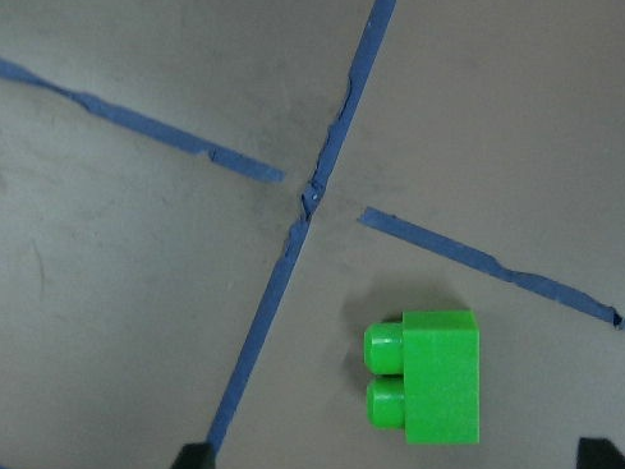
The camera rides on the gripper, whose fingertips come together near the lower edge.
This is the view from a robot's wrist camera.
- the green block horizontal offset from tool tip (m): right 0.028
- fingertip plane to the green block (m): 0.131
